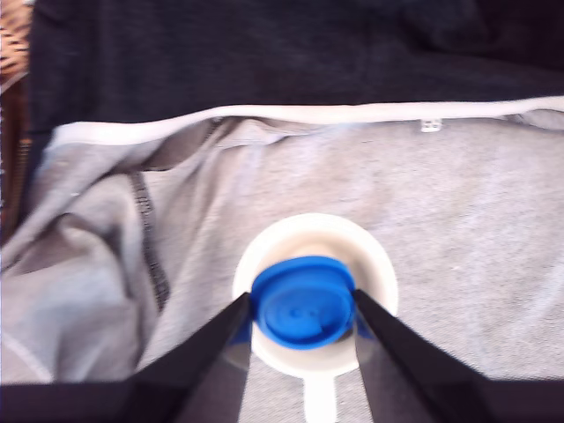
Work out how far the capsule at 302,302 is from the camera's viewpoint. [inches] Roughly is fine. 5 in
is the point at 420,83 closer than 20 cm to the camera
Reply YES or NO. NO
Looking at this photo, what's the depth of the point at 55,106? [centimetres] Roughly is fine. 23 cm
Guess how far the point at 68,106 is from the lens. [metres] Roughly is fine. 0.23 m
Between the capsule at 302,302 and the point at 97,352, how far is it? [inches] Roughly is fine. 7 in
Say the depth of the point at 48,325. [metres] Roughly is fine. 0.22 m
